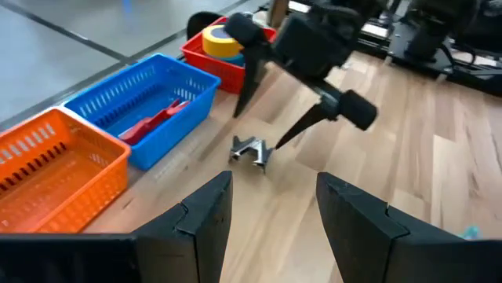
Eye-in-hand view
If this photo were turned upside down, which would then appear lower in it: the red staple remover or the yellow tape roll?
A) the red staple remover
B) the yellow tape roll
B) the yellow tape roll
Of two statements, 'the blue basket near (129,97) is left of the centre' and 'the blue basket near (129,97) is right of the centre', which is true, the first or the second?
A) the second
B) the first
B) the first
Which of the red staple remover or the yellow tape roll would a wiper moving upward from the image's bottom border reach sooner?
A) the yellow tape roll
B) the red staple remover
B) the red staple remover
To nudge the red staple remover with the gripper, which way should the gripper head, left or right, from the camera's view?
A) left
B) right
A) left
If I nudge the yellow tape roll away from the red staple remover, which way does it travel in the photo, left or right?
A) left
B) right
B) right
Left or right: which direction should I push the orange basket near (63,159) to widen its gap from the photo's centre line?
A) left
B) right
A) left
